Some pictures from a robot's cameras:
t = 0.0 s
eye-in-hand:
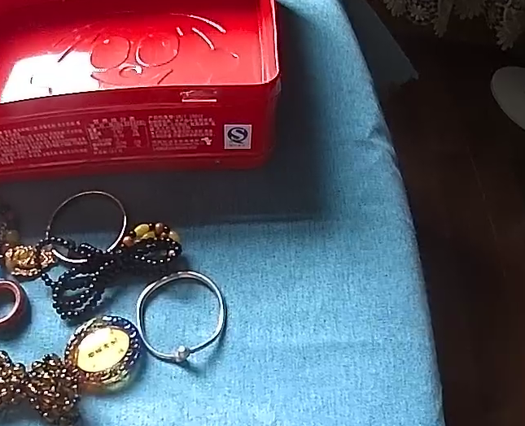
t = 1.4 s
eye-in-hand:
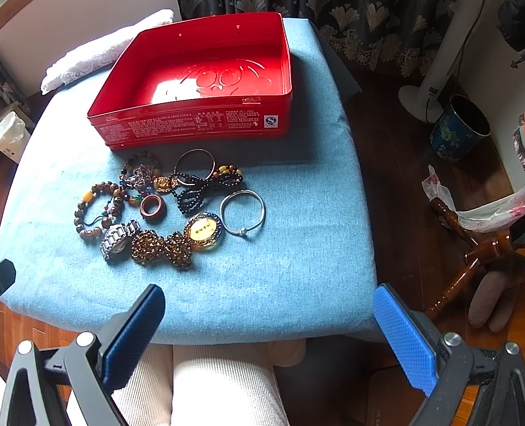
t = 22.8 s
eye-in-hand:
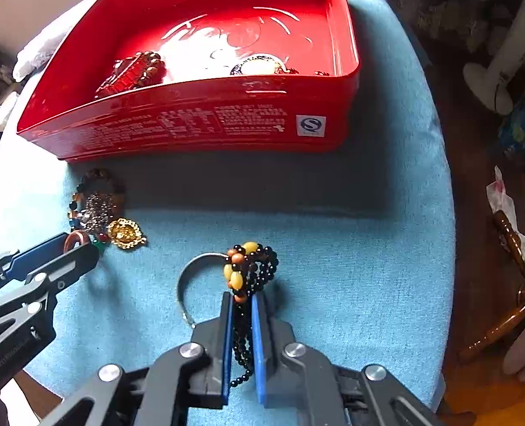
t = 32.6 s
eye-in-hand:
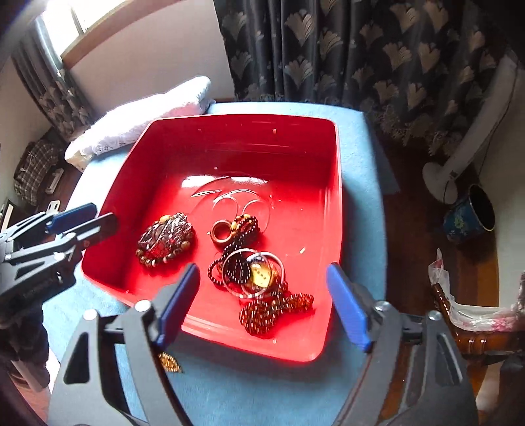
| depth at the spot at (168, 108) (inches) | 11.1 |
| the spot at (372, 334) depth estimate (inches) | 2.3 |
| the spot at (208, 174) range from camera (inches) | 10.4 |
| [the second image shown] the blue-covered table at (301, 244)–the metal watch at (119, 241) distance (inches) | 7.4 |
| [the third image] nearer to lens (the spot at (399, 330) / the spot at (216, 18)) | spot at (399, 330) |
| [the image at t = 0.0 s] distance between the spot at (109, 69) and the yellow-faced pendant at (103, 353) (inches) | 8.9 |
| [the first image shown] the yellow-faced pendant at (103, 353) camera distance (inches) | 8.9 |
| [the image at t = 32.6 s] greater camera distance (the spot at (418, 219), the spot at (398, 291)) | spot at (418, 219) |
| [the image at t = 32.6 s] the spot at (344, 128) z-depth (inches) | 10.8 |
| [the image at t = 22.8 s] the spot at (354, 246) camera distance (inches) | 5.5 |
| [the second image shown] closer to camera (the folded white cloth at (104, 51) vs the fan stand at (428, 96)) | folded white cloth |
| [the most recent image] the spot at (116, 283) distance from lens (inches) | 7.7 |
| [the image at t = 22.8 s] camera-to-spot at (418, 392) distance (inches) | 4.3 |
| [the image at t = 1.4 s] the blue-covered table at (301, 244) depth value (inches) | 9.4 |
